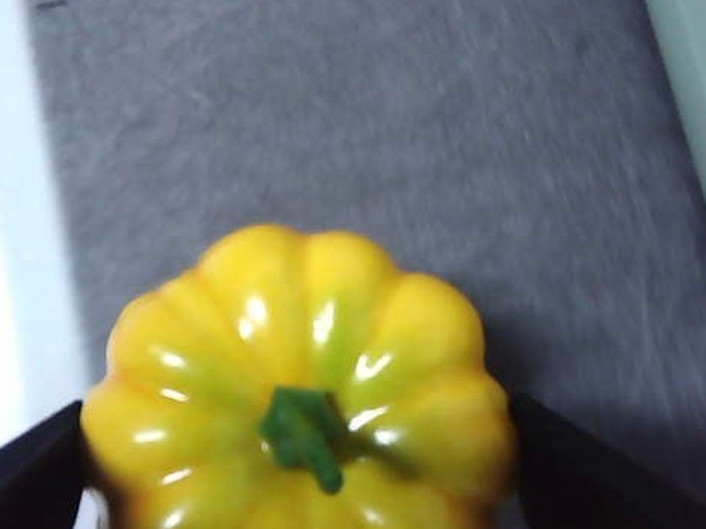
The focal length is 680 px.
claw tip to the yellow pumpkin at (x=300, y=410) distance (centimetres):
3.0
